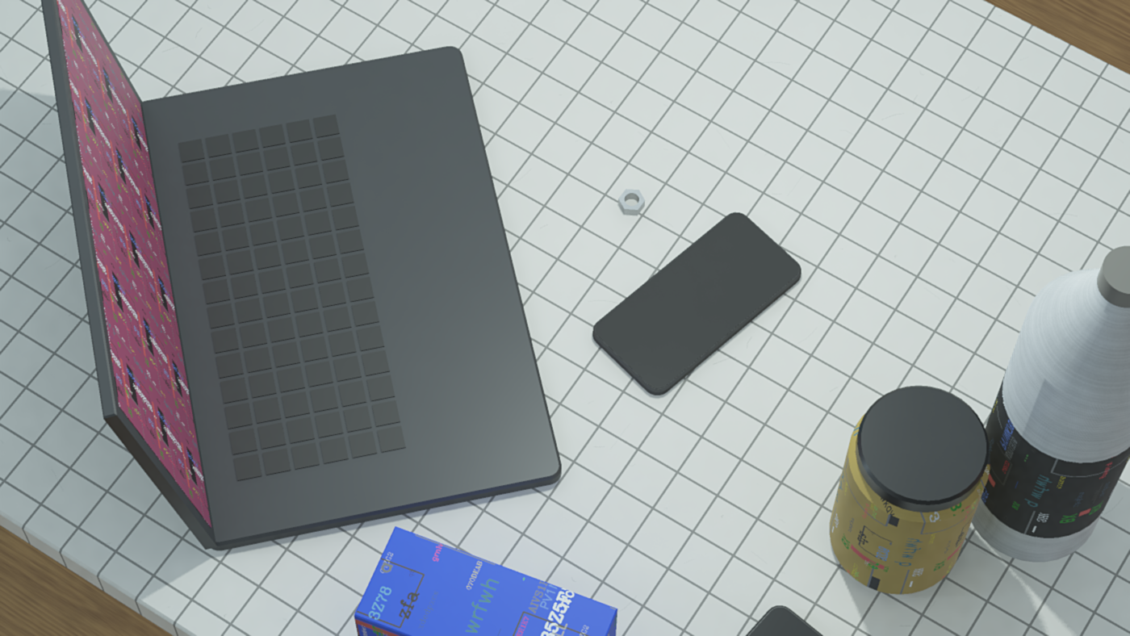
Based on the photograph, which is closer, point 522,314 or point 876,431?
point 876,431

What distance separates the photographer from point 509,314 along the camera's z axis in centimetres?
167.4

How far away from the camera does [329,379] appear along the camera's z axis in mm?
1649

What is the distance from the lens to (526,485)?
5.312 feet

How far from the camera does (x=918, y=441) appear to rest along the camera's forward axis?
148.7 centimetres

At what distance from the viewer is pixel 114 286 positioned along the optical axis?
4.891 feet

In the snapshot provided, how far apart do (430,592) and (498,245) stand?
29.9 cm

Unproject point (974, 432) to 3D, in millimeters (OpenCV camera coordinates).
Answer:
(245, 68, 1490)

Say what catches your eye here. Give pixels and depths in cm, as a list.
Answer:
- jar (909, 489): 147.3 cm
- laptop (299, 290): 168.0 cm

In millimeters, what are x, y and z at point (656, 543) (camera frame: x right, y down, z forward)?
(59, 146, 1610)

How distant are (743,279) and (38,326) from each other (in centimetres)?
47.8

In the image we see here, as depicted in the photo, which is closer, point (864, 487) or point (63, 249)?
point (864, 487)

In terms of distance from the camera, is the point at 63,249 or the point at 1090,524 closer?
the point at 1090,524

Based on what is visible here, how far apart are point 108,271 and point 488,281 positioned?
29.8 centimetres

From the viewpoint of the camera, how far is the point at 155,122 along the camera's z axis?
5.719ft

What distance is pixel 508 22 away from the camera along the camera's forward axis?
1799mm

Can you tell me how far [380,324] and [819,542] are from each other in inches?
12.86

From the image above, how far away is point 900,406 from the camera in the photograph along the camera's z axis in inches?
58.98
